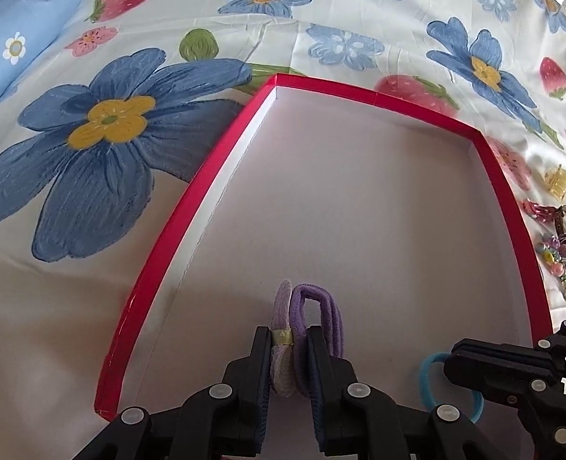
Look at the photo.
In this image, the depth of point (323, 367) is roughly 9 centimeters.
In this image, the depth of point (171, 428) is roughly 6 centimeters.
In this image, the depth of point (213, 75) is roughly 26 centimeters.
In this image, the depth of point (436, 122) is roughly 25 centimeters.
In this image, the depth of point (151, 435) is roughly 6 centimeters.
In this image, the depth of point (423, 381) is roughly 11 centimeters.
